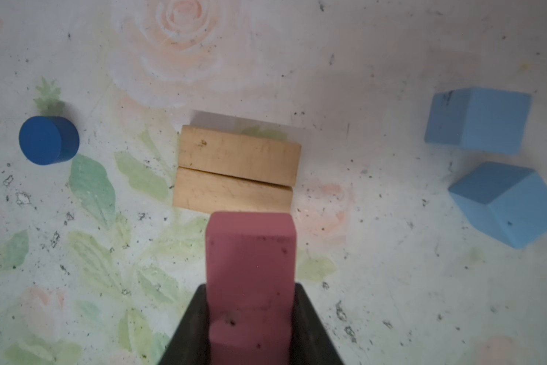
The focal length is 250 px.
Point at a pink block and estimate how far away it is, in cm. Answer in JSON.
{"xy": [251, 241], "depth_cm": 7.6}
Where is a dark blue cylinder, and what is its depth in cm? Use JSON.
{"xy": [49, 139], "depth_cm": 16.0}
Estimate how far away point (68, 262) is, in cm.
18.7
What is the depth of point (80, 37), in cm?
16.7
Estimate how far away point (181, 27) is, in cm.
16.1
